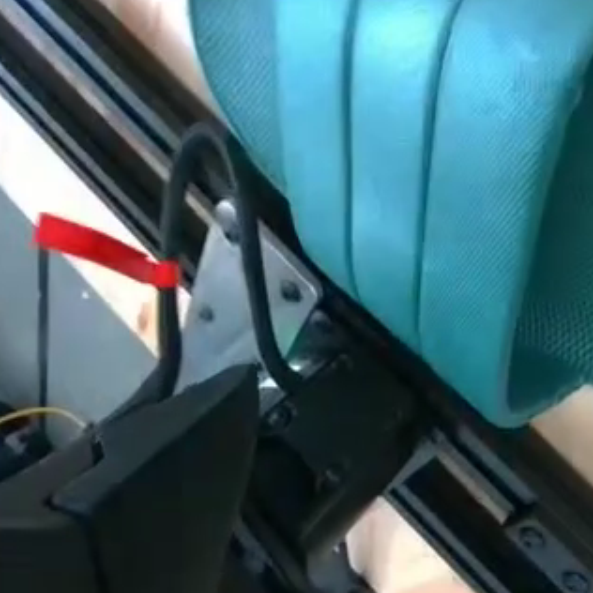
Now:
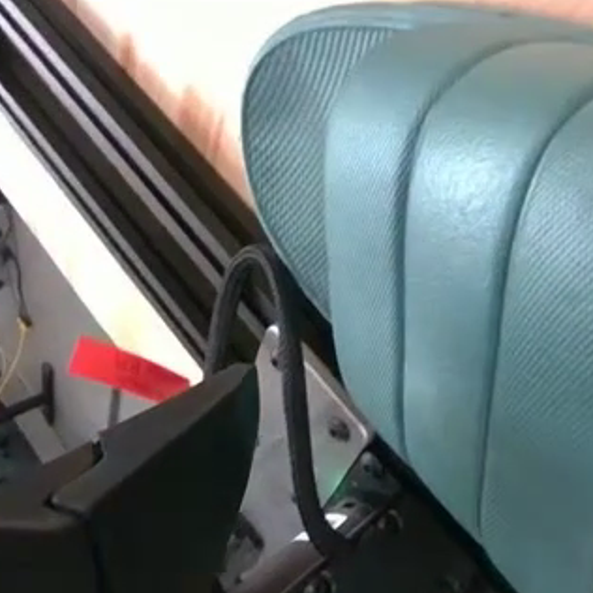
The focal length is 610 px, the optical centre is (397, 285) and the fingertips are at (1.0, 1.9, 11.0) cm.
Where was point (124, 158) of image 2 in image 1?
[57, 41]
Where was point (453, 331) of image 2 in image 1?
[393, 158]
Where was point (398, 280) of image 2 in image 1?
[346, 121]
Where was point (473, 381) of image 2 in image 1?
[410, 198]
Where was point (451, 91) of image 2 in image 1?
out of view
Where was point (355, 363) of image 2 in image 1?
[309, 210]
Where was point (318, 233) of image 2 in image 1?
[268, 101]
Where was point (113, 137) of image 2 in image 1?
[38, 14]
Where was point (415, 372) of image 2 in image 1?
[361, 206]
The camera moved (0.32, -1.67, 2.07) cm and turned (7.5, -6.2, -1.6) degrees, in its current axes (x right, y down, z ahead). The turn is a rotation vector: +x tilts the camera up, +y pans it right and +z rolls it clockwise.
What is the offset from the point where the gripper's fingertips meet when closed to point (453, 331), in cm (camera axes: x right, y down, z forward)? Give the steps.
Match in image 1: (393, 158)
Lens distortion: small
With the camera's turn undone = (393, 158) rotated by (-7.5, 6.2, 1.6) degrees = (461, 240)
Shift in y = 240 - 331 = -91 px
Pixels from centre = 240 - 285 = -45 px
Depth = (focal length * move down - pixels from centre * move ahead) / shift = (610 * (-1.67) - (-45) * 2.07) / (-91) = (-1018.7 - (-93.15)) / (-91) = -925.55 / (-91) = 10.2 cm
Right of the camera = (x - centre x) * depth / focal length = (453 - 397) * 10.2 / 610 = 0.9 cm
Down from the camera = (y - centre y) * depth / focal length = (331 - 285) * 10.2 / 610 = 0.8 cm
From the fingertips = (right, down, depth) - fingertips = (0.9, 0.8, 10.2) - (1.0, 1.9, 11.0) = (-0.1, -1.1, -0.8) cm
Between the fingers? maybe
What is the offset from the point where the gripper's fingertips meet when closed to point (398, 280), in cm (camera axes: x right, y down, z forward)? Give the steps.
Match in image 1: (346, 121)
Lens distortion: small
With the camera's turn undone = (346, 121) rotated by (-7.5, 6.2, 1.6) degrees = (416, 204)
Shift in y = 204 - 280 = -76 px
Pixels from centre = 204 - 285 = -81 px
Depth = (focal length * move down - pixels from centre * move ahead) / shift = (610 * (-1.67) - (-81) * 2.07) / (-76) = (-1018.7 - (-167.67)) / (-76) = -851.03 / (-76) = 11.2 cm
Right of the camera = (x - centre x) * depth / focal length = (398 - 397) * 11.2 / 610 = 0.0 cm
Down from the camera = (y - centre y) * depth / focal length = (280 - 285) * 11.2 / 610 = -0.1 cm
From the fingertips = (right, down, depth) - fingertips = (0.0, -0.1, 11.2) - (1.0, 1.9, 11.0) = (-1.0, -2.0, 0.2) cm
Between the fingers? no
